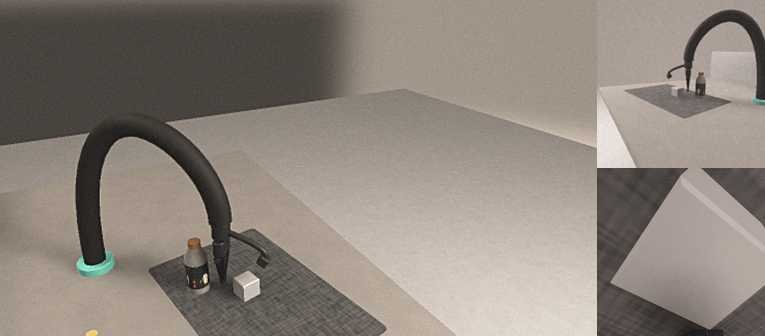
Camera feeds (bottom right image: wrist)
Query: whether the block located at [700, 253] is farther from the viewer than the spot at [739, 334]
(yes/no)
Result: No
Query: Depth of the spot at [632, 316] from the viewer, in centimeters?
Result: 14.8 centimeters
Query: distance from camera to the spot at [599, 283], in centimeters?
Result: 13.4 centimeters
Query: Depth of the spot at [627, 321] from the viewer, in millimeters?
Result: 151 millimeters
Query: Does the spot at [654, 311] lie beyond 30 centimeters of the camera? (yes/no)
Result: No
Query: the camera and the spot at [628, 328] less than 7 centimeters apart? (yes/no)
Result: No
